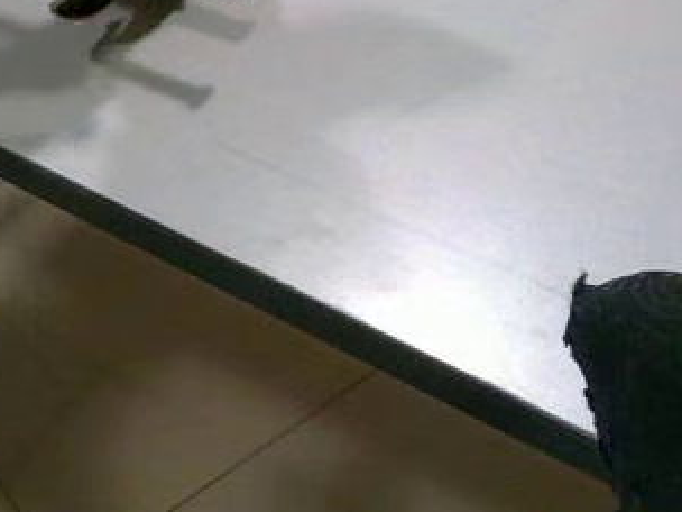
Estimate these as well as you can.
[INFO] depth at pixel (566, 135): 12.5 inches
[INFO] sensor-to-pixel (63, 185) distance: 11.1 inches
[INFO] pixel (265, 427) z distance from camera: 37.4 inches
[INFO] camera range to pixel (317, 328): 10.3 inches
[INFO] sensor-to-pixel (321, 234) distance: 10.8 inches
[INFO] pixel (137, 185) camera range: 11.0 inches
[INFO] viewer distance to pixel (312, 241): 10.7 inches
